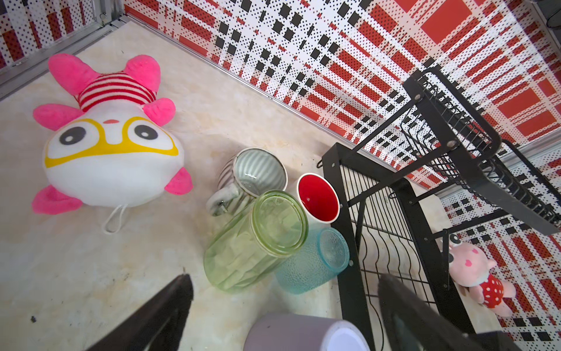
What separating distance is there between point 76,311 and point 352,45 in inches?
24.61

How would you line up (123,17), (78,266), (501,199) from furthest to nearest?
(123,17)
(501,199)
(78,266)

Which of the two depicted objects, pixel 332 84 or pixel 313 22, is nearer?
pixel 313 22

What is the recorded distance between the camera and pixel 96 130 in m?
0.195

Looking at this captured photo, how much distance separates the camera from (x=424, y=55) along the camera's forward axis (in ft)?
1.603

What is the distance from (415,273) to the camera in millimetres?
447

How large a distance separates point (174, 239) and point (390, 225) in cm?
47.2

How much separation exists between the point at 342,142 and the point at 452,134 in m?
0.407

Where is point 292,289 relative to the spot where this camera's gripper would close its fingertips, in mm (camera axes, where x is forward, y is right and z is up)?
(194, 12, -108)

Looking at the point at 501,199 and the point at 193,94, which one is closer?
the point at 501,199

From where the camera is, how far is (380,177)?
525 mm

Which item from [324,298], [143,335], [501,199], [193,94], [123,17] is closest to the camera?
[143,335]

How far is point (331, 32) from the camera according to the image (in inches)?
18.31

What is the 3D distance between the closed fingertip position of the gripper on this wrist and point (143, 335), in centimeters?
5.6

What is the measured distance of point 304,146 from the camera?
1.647 ft

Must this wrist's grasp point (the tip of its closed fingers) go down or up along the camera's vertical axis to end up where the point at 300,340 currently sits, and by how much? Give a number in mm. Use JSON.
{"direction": "down", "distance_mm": 89}

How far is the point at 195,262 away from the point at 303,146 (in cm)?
34.1

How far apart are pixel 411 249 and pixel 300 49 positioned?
1.772 feet

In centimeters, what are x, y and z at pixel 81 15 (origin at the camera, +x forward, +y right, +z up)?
(38.3, -39.3, 28.7)

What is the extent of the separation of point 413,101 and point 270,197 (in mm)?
289

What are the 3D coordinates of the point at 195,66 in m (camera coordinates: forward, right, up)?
(0.440, -0.198, 0.224)

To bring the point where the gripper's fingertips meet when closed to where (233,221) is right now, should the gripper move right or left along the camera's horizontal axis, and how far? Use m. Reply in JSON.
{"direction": "left", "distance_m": 0.052}

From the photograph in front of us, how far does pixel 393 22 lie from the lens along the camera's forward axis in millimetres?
440

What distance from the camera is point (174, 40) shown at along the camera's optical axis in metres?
0.483

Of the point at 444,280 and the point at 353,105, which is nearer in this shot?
the point at 444,280

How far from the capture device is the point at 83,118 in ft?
0.669

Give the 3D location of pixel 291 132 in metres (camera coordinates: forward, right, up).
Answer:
(0.503, 0.021, 0.098)
